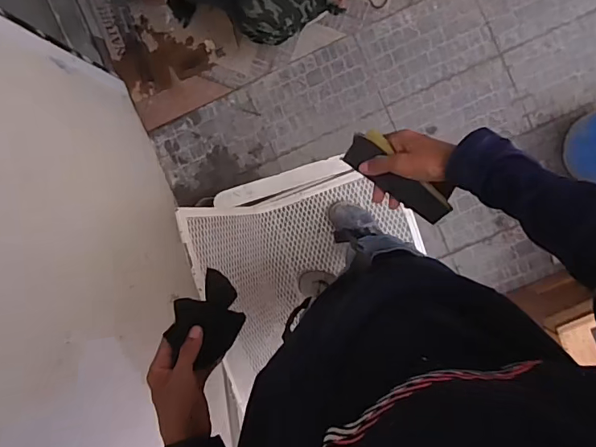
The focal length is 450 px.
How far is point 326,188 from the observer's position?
4.358 ft

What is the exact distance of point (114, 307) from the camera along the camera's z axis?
1.04 meters

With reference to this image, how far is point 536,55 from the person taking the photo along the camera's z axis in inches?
62.72

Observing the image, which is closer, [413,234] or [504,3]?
[413,234]

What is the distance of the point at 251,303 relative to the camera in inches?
49.29

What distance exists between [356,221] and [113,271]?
0.69m

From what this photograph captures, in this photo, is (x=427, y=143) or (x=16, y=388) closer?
(x=427, y=143)

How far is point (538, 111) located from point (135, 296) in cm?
146.4

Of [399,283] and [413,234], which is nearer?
[399,283]

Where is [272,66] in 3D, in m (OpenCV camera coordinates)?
(-0.096, -0.578, 1.652)

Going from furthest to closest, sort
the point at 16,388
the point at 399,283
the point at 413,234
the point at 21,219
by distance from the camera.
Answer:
1. the point at 413,234
2. the point at 21,219
3. the point at 16,388
4. the point at 399,283

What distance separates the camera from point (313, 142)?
166.9cm

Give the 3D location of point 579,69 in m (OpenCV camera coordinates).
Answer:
(0.977, -0.535, 1.586)

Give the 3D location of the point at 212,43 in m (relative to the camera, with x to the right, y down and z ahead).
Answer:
(-0.315, -0.661, 1.649)

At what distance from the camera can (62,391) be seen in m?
0.72

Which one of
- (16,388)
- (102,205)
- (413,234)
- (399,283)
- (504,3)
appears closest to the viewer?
(399,283)

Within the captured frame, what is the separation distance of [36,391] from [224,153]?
1.14m

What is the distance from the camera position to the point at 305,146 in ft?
5.47

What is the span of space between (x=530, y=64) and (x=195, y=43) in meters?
1.20

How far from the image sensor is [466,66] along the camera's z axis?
1624mm

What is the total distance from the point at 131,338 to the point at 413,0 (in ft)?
4.74

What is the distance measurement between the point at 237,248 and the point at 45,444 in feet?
2.11

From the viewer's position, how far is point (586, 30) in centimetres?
158.2
